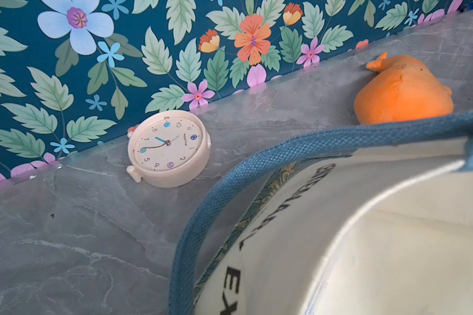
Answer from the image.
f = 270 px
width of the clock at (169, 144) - 0.13 m.
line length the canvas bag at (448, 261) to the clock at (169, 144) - 0.38 m.
